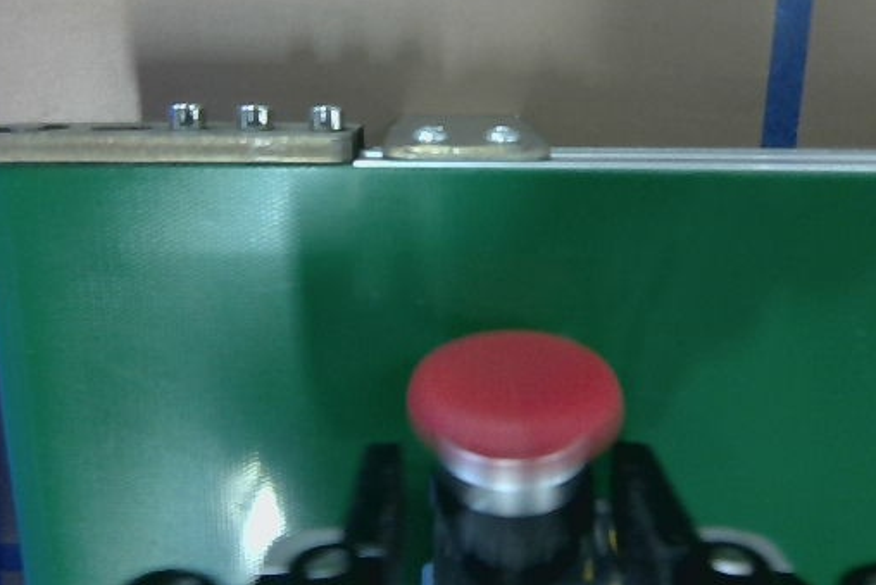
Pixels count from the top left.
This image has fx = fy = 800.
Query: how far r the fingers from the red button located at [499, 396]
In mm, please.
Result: 30 mm
